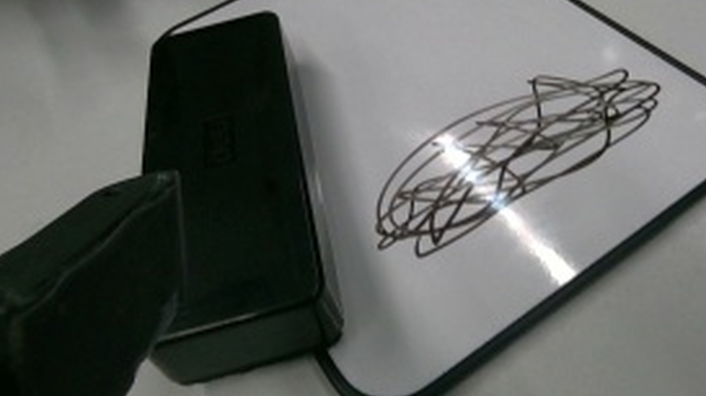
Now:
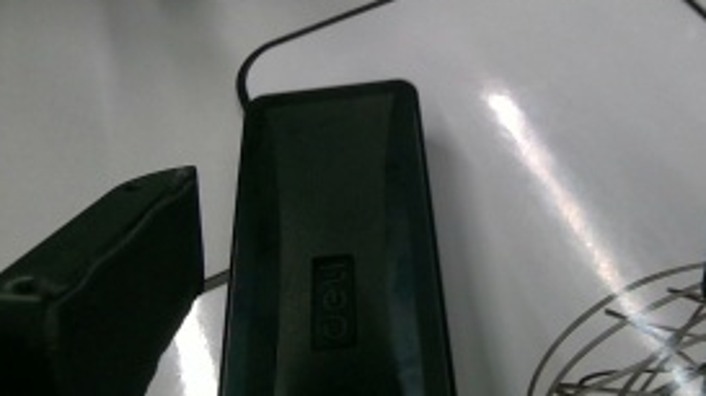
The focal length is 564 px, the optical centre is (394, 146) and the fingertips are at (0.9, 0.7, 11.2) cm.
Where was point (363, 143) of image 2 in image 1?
[239, 51]
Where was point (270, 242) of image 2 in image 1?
[173, 115]
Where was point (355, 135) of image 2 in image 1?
[233, 49]
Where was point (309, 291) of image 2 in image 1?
[201, 139]
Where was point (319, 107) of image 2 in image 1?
[207, 35]
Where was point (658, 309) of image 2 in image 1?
[469, 136]
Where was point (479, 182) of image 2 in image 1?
[340, 84]
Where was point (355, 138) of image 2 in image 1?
[233, 50]
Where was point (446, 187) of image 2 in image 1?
[315, 93]
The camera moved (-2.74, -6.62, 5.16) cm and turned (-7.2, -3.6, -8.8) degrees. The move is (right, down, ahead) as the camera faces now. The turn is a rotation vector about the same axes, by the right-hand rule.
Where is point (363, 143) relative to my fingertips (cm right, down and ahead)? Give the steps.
In image 1: (239, 51)
Lens distortion: small
Corrected for the turn = (239, 51) rotated by (7.2, 3.6, 8.8) degrees = (294, -42)
Shift in y = -42 - 143 = -185 px
Pixels from centre = -42 - 146 = -188 px
Depth = (focal length * move down - pixels from centre * move ahead) / shift = (564 * (-6.62) - (-188) * 5.16) / (-185) = (-3733.68 - (-970.08)) / (-185) = -2763.6 / (-185) = 14.9 cm
Right of the camera = (x - centre x) * depth / focal length = (363 - 394) * 14.9 / 564 = -0.8 cm
Down from the camera = (y - centre y) * depth / focal length = (143 - 146) * 14.9 / 564 = -0.1 cm
Offset = (right, down, depth) - fingertips = (-0.8, -0.1, 14.9) - (0.9, 0.7, 11.2) = (-1.7, -0.8, 3.7) cm
Between the fingers? no
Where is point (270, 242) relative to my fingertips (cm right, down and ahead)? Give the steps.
In image 1: (173, 115)
Lens distortion: small
Corrected for the turn = (173, 115) rotated by (7.2, 3.6, 8.8) degrees = (222, 14)
Shift in y = 14 - 242 = -228 px
Pixels from centre = 14 - 146 = -132 px
Depth = (focal length * move down - pixels from centre * move ahead) / shift = (564 * (-6.62) - (-132) * 5.16) / (-228) = (-3733.68 - (-681.12)) / (-228) = -3052.56 / (-228) = 13.4 cm
Right of the camera = (x - centre x) * depth / focal length = (270 - 394) * 13.4 / 564 = -2.9 cm
Down from the camera = (y - centre y) * depth / focal length = (242 - 146) * 13.4 / 564 = 2.3 cm
Offset = (right, down, depth) - fingertips = (-2.9, 2.3, 13.4) - (0.9, 0.7, 11.2) = (-3.8, 1.6, 2.2) cm
Between the fingers? no
